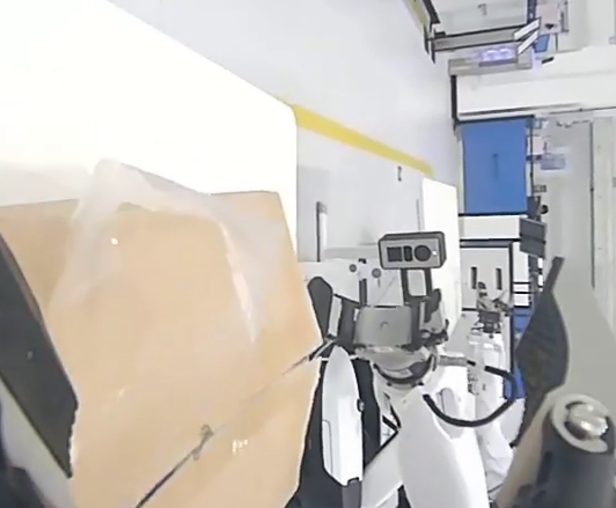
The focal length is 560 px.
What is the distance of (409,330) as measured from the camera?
0.526 m

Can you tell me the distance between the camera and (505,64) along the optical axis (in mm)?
6108

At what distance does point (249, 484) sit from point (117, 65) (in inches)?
14.35

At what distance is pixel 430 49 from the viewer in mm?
5780

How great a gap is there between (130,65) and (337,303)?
29.5cm

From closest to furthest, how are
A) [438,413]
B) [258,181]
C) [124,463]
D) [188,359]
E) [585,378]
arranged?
[585,378], [124,463], [188,359], [438,413], [258,181]

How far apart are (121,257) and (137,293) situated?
18 mm

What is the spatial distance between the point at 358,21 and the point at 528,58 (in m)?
3.373

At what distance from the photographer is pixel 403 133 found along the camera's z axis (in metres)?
4.592

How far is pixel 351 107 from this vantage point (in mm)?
3282

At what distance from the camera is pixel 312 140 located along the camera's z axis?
107.14 inches

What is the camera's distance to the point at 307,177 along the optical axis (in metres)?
2.661

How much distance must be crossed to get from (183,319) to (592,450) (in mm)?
223

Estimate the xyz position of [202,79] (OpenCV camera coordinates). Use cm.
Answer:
(-11.8, -19.7, 61.2)

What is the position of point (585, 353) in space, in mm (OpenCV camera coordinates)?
(46, 17, 95)

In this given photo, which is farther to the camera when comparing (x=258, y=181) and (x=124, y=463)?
(x=258, y=181)

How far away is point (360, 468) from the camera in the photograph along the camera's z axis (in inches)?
84.71

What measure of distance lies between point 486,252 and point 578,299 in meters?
3.297

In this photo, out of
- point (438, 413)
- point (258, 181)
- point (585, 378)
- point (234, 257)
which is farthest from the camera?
point (258, 181)

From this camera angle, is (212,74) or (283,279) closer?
(283,279)

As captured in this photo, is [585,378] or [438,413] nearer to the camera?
[585,378]

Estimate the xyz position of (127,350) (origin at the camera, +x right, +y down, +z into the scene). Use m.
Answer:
(-0.077, 0.041, 0.235)

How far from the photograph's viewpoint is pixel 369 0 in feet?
12.043
